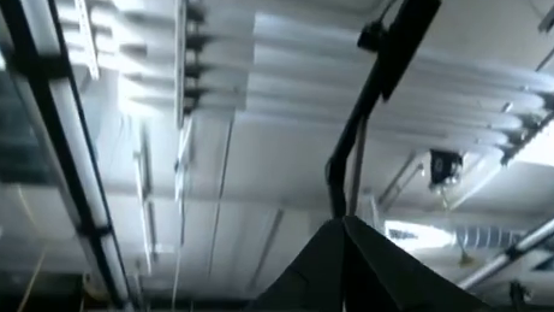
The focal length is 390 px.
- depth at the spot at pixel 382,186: 277.2 cm
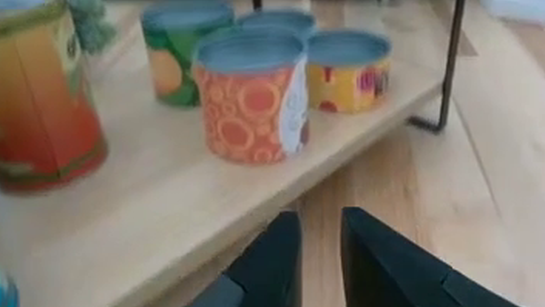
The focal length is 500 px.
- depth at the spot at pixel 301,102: 27.9 cm
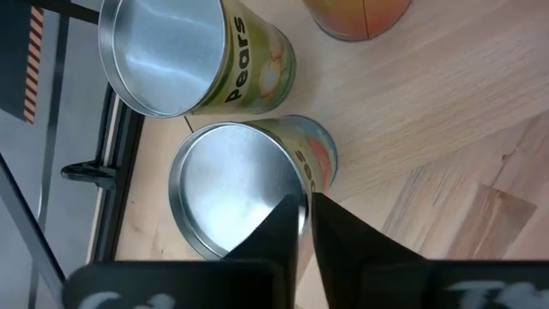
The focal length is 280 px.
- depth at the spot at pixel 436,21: 16.6 cm
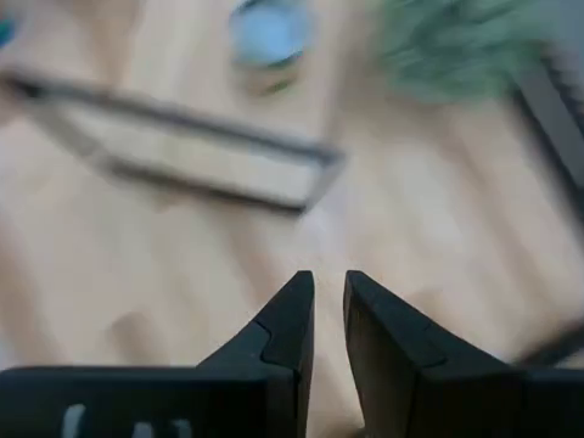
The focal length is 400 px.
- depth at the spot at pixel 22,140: 39.4 cm
